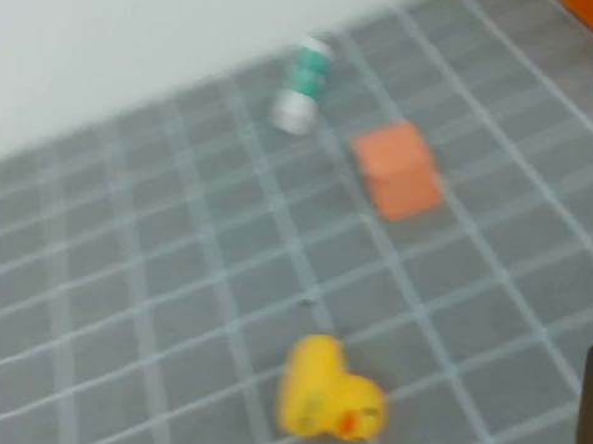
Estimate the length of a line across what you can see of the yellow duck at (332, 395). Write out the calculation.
True size ≈ 4.4 cm
Endpoints: (329, 435), (338, 341)
Size in the image = √((338 - 329)² + (435 - 341)²) = 94 px
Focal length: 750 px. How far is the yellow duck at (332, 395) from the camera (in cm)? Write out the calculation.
Distance = focal length · true size / size in the image = 750 · 4.4 / 94 = 35.1 cm
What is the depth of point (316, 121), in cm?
53.0
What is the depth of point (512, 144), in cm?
47.2
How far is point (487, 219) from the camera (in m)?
0.436
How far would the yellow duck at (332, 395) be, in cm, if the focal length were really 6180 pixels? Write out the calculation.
Distance = focal length · true size / size in the image = 6180 · 4.4 / 94 = 289.3 cm
